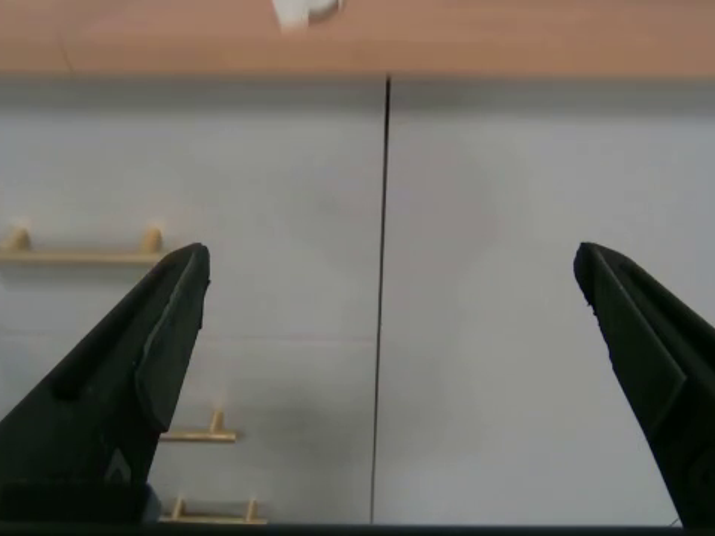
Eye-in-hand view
Is the spot at (618, 495) further away from the camera than the spot at (414, 319)? yep
Is the spot at (408, 279) further away from the camera than the spot at (321, 173)? yep
Is the spot at (307, 451) further away from the camera than the spot at (137, 161)? yep
What's the camera depth reading for the spot at (230, 225)? Answer in inches. A rough figure will do. Just the number. 13
Distance, the spot at (414, 319) to the spot at (408, 279)? Answer in inches. A rough figure will do. Just the number. 2
What is the direct line distance between the spot at (307, 451) and the spot at (321, 173)? Answer in inches. A rough figure will do. Just the number. 15
